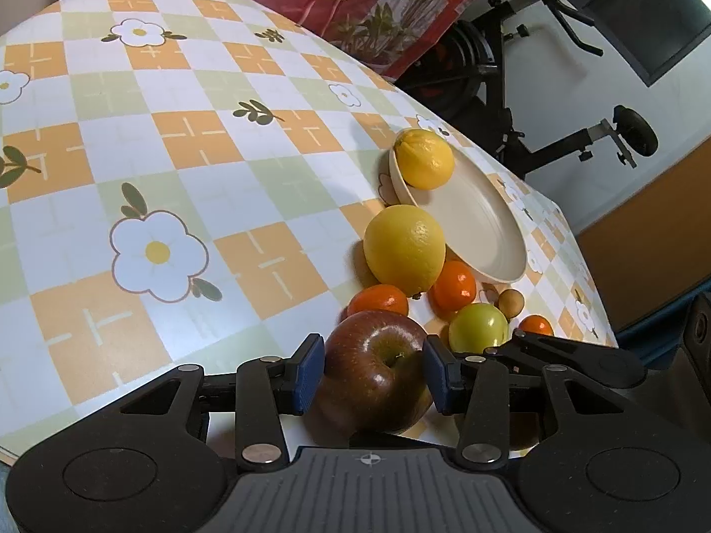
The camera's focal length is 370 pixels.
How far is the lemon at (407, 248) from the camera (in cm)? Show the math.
True span ≈ 5.7 cm
Edge pixels: (366, 228), (442, 266)
Apparent span = √((442 - 366)² + (266 - 228)²) = 85 px
Depth = focal length × true span / apparent span = 370 × 5.7 / 85 = 24.8 cm
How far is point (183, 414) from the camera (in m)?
0.070
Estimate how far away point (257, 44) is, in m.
0.351
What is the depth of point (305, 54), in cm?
40.4
